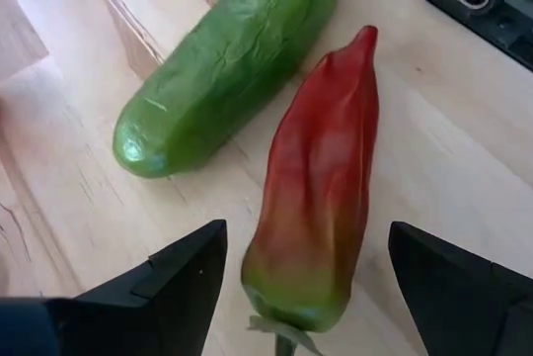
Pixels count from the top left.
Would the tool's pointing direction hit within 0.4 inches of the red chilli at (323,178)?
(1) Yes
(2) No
(2)
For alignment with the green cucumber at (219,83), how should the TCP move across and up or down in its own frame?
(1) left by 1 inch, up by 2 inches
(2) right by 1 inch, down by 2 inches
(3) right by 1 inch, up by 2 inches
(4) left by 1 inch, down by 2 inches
(1)
